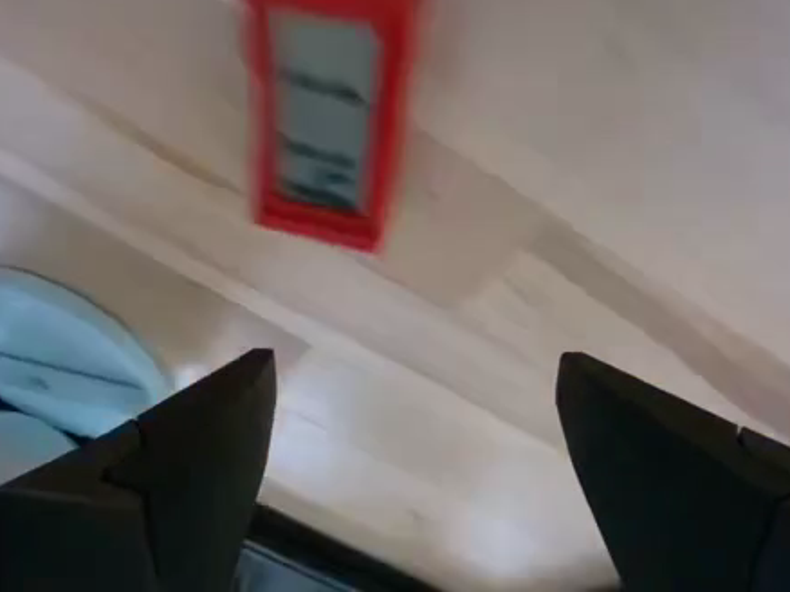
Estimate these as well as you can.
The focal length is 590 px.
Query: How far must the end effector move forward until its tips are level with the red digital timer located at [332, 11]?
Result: roughly 1.0 in
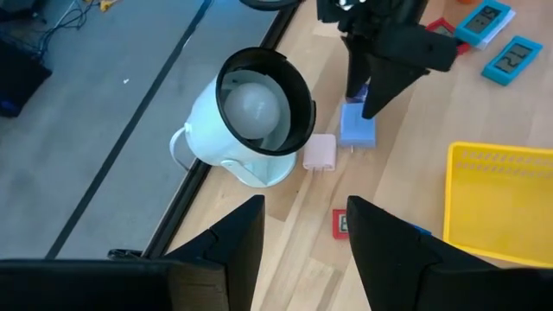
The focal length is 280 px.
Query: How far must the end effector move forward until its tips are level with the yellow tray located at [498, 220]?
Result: roughly 6.7 in
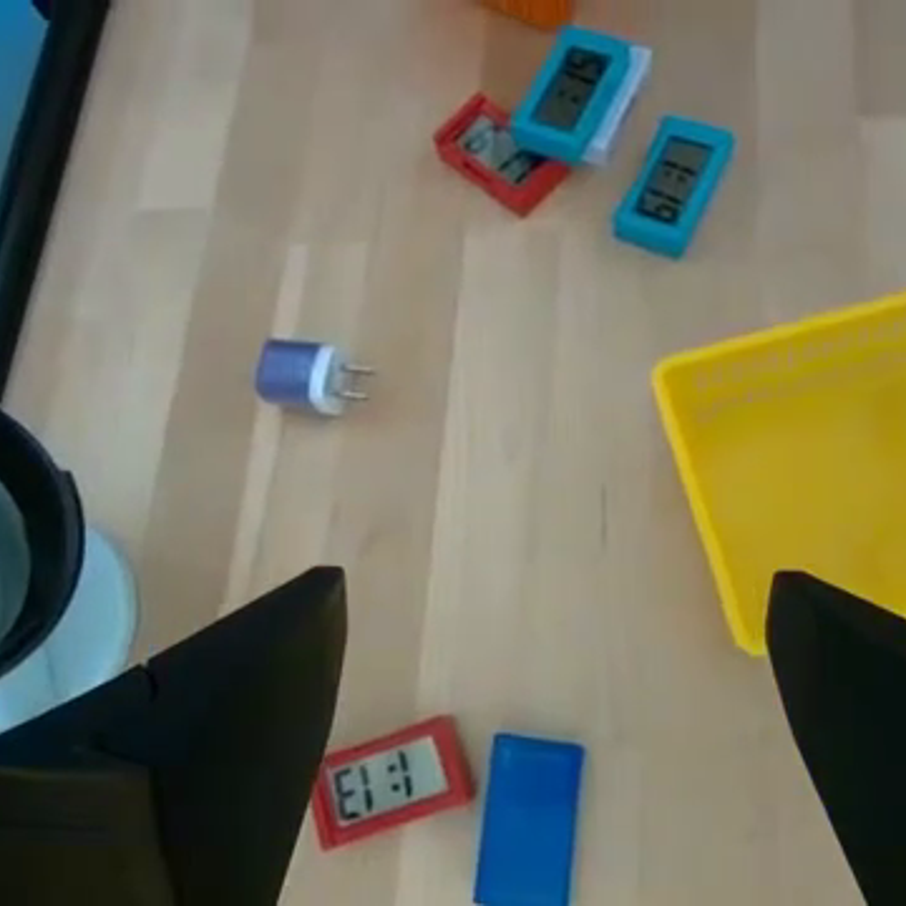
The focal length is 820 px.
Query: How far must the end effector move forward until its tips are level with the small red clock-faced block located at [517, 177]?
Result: roughly 12.8 in
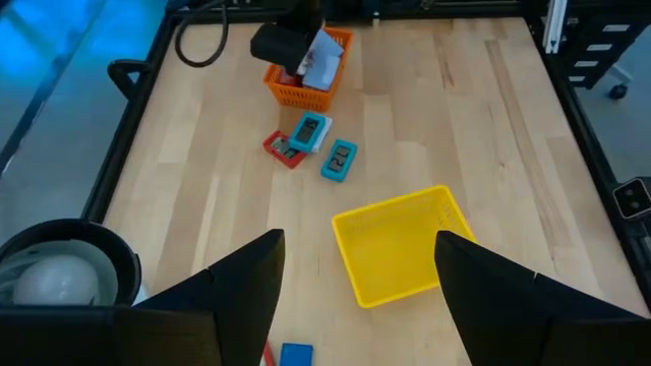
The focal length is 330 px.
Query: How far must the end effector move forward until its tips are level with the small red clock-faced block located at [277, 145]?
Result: roughly 16.0 in
